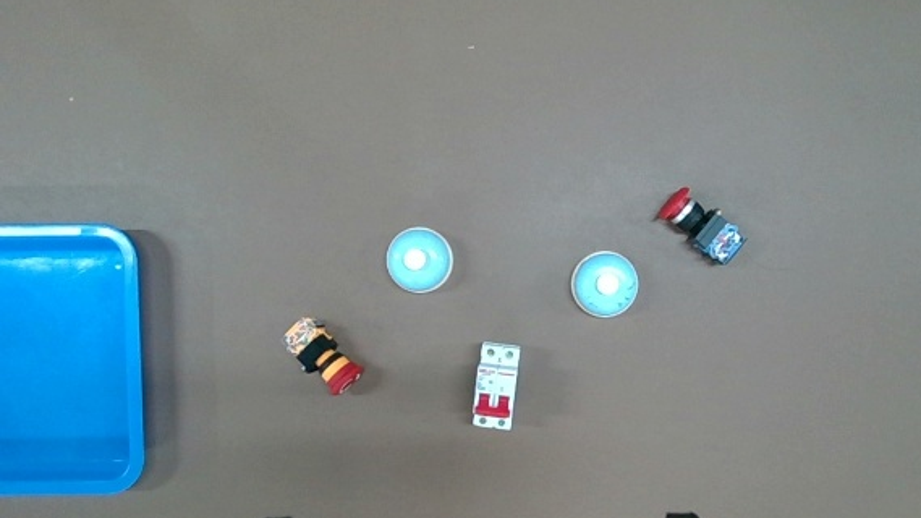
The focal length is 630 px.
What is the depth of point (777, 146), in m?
0.607
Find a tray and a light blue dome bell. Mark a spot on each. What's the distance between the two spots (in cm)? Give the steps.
Tray: at (70, 280), depth ≈ 62.5 cm
Light blue dome bell: at (418, 259), depth ≈ 58.0 cm
Difference across the image ≈ 36.0 cm
Depth difference = 62.5 - 58.0 = 4.5 cm
Total distance = √(difference across the image² + depth difference²) = √(36.0² + 4.5²) = 36.3 cm
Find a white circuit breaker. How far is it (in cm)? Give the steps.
Position in the image: (497, 368)
Edges: (490, 428), (500, 343)
Apparent size = √((500 - 490)² + (428 - 343)²) = 86 px
Real size ≈ 7.8 cm
Distance = focal length × real size / apparent size = 630 × 7.8 / 86 = 57.1 cm
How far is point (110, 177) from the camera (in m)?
0.623
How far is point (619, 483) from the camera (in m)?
0.626
